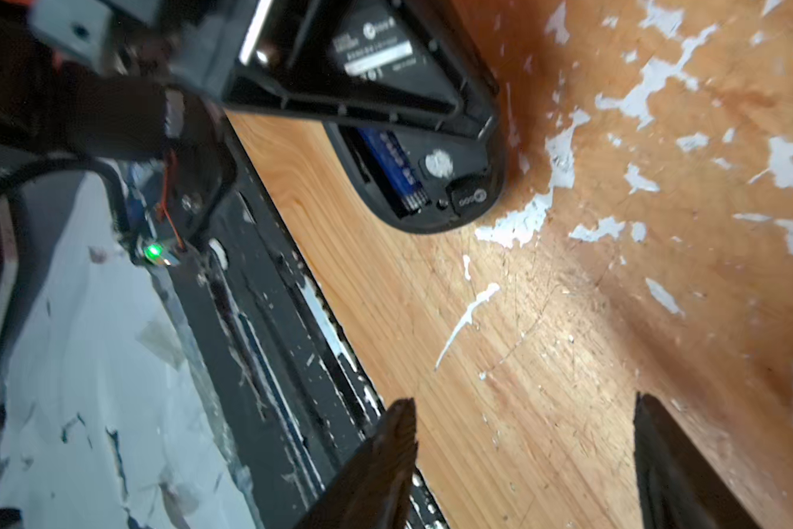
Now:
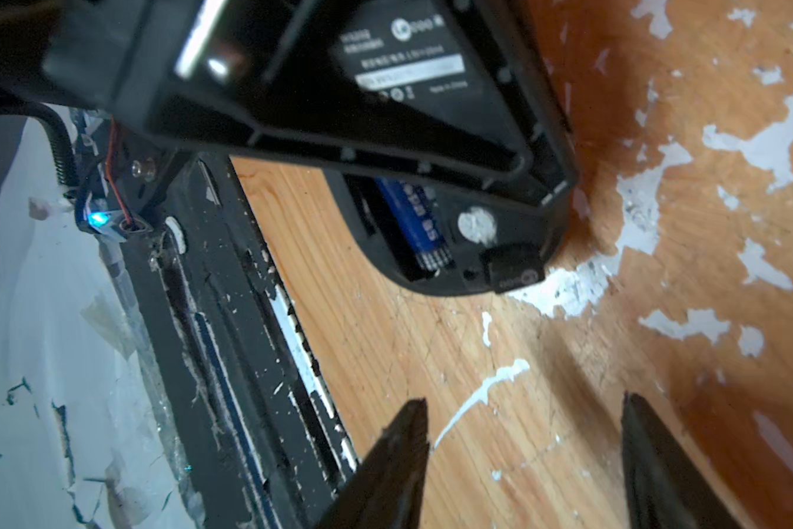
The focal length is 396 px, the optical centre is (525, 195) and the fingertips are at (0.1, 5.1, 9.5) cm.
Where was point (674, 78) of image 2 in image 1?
[574, 68]
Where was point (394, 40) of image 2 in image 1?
[365, 39]
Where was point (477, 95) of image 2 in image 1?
[422, 66]
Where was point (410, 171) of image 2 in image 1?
[384, 120]
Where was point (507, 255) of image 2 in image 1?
[464, 185]
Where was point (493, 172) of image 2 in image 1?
[439, 116]
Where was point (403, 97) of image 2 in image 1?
[376, 77]
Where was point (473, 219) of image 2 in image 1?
[435, 159]
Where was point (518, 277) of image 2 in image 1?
[472, 195]
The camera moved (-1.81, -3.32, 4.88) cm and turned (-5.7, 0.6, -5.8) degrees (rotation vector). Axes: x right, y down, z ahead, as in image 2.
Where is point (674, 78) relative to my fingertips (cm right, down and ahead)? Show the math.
Match in image 1: (574, 68)
Lens distortion: small
Without the rotation = (574, 68) rotated by (5.7, -0.6, 5.8) degrees = (587, 29)
Shift in x = 587 - 674 = -87 px
Pixels from centre = 587 - 525 = 62 px
Depth = (focal length * move right - pixels from centre * move ahead) / shift = (396 * (-1.81) - 62 * 4.88) / (-87) = (-716.76 - 302.56) / (-87) = -1019.32 / (-87) = 11.7 cm
Right of the camera ~ 4.4 cm
Down from the camera ~ -3.2 cm
From the fingertips = (right, down, depth) - fingertips = (4.4, -3.2, 11.7) - (0.1, 5.1, 9.5) = (4.3, -8.3, 2.2) cm
If I closed now, would that point be between the fingertips? no
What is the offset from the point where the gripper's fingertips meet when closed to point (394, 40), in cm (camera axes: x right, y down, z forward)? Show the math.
Match in image 1: (365, 39)
Lens distortion: small, but non-square pixels can throw off triangulation
Depth ~ 7.7 cm
Right of the camera ~ -2.5 cm
Down from the camera ~ -2.8 cm
From the fingertips = (right, down, depth) - fingertips = (-2.5, -2.8, 7.7) - (0.1, 5.1, 9.5) = (-2.6, -7.9, -1.8) cm
If I closed now, would that point be between the fingertips? no
